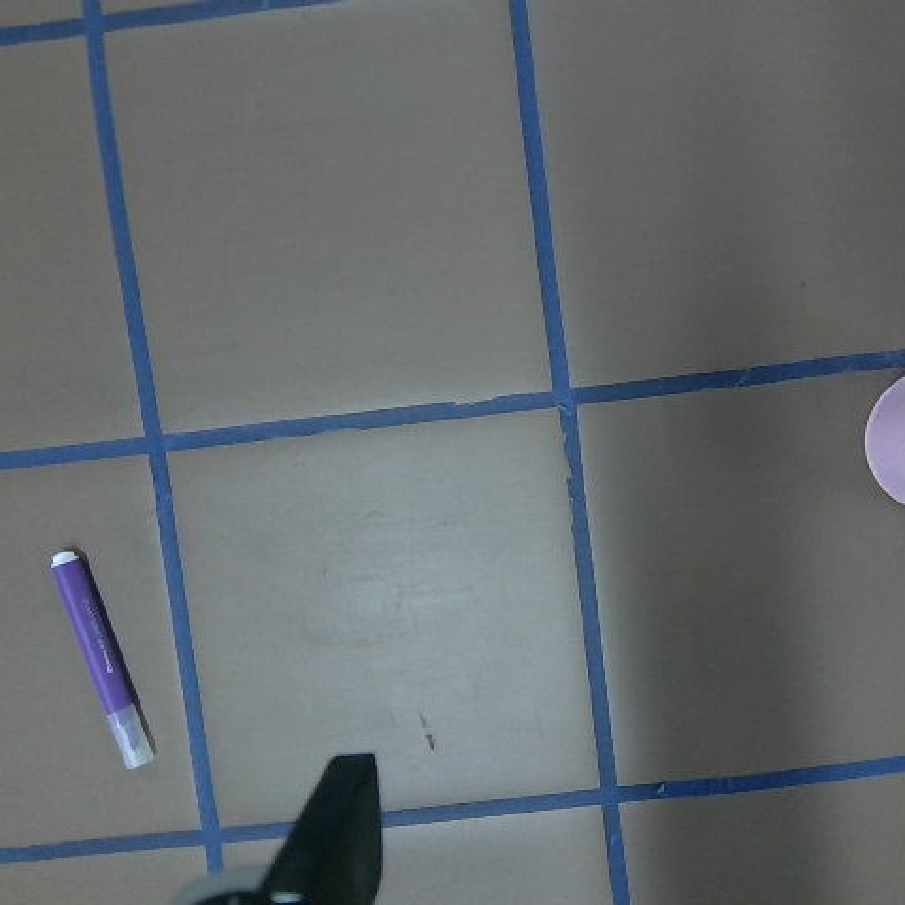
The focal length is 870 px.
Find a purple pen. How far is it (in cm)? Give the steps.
Pixel: (91, 626)
Edges: (62, 551), (143, 762)
Span in pixels = sqrt((143 - 62)^2 + (762 - 551)^2) = 226 px
Physical span: about 13.5 cm
Distance from the camera = focal length * physical span / span in pixels = 870 * 13.5 / 226 = 52.0 cm
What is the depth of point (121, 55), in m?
0.493
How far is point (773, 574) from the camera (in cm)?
51.2
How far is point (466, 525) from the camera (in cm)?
51.2
